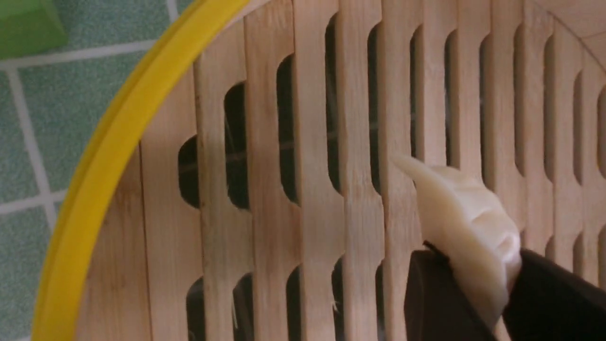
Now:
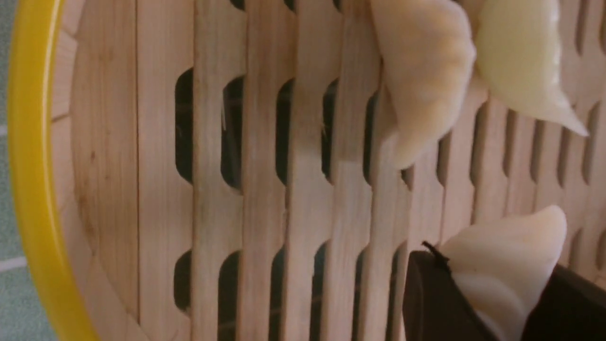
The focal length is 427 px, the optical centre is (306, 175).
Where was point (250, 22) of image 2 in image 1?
[252, 215]
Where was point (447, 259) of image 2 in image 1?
on the gripper
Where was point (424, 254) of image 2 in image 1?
on the gripper
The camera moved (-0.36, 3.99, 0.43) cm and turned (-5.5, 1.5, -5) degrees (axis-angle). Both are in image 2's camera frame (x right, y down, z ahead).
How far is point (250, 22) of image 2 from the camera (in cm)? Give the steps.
Same point in image 1: (252, 215)
Lens distortion: small
Corrected for the turn = (252, 215) rotated by (5.5, -1.5, 5) degrees = (239, 169)
Parallax in y = 169 − 22 = 147 px
Pixels from centre = 169 − 175 = -6 px
Depth = (focal length × move down − pixels from centre × move ahead) ÷ parallax = (427 × 3.99 − (-6) × 0.43) ÷ 147 = (1703.73 − (-2.58)) ÷ 147 = 1706.31 ÷ 147 = 11.6 cm
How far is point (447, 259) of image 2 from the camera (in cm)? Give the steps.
Same point in image 1: it moves with the camera, so can't triangulate
Depth by eye ≈ 10.4 cm
